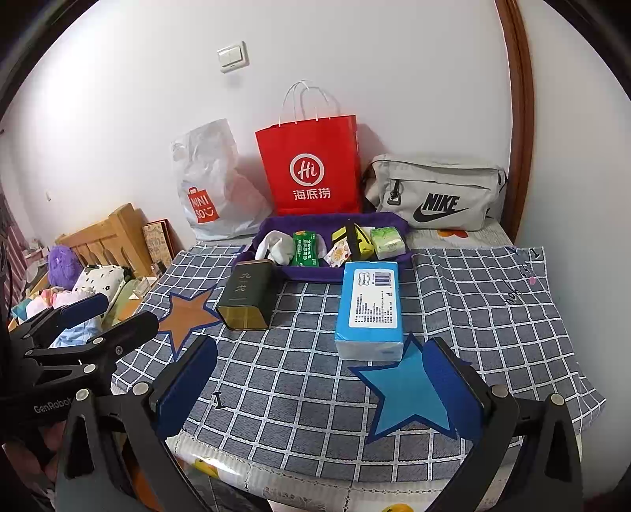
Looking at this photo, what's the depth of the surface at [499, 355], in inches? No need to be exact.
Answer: Roughly 11 inches.
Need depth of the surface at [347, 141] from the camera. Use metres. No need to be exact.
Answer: 0.49 metres or so.
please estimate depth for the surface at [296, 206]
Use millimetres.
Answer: It's about 625 millimetres away.
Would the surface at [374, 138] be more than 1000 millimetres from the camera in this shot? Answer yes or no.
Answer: no
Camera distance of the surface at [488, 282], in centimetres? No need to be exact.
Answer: Its depth is about 39 centimetres.
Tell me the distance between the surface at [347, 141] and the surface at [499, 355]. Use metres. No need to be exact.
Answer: My estimate is 0.51 metres.
